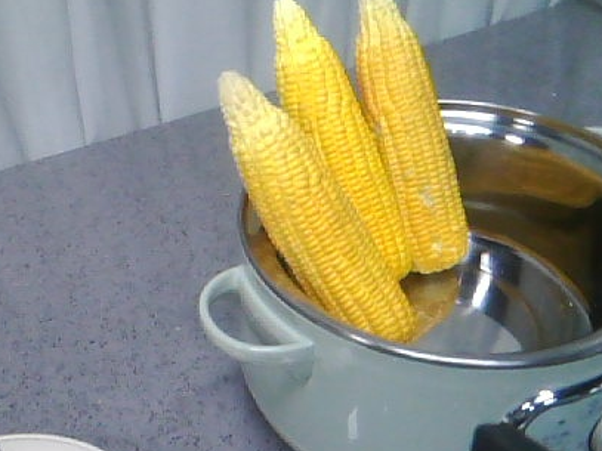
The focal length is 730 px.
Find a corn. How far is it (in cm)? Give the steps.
Pixel: (398, 95)
Opposite edges: (376, 133), (439, 114)
Apparent size = √((439 - 376)² + (133 - 114)²) = 66 px
Actual size ≈ 3.9 cm
Depth = focal length × actual size / apparent size = 730 × 3.9 / 66 = 43.1 cm
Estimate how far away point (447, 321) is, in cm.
49.1
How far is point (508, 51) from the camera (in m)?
0.858
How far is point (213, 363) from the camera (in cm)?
51.5
